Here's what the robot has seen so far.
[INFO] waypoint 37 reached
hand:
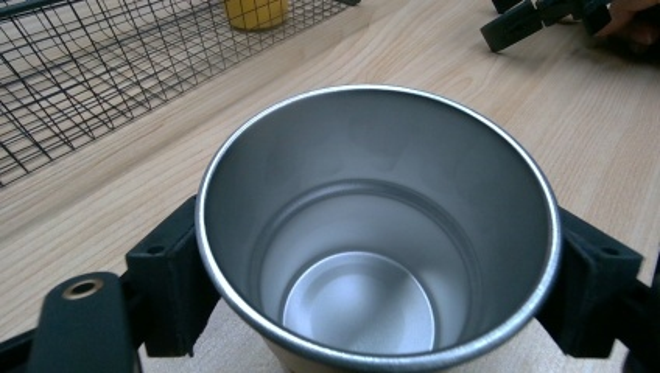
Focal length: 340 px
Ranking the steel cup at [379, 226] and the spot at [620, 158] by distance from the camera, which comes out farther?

spot at [620, 158]

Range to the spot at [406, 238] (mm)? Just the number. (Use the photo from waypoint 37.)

112

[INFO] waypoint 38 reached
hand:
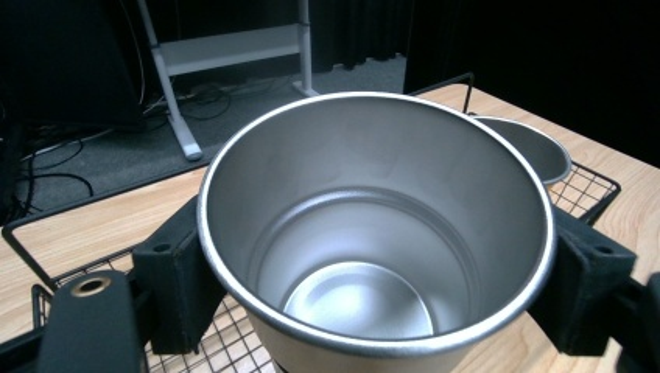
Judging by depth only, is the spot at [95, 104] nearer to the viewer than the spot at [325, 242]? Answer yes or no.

no

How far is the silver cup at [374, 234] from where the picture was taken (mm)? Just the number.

117

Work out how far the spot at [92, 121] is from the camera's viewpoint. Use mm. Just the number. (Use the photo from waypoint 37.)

228

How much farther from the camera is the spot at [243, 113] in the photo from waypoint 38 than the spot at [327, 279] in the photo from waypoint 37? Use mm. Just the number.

1644

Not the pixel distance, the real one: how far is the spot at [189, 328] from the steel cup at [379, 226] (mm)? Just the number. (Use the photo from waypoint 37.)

67

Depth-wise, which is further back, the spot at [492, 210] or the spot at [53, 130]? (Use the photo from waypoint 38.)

spot at [53, 130]

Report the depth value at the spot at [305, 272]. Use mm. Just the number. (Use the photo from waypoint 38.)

120

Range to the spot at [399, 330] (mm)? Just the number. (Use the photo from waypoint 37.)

110

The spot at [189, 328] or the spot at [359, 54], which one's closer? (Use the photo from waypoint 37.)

spot at [189, 328]

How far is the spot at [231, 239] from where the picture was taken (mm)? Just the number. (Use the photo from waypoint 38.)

78

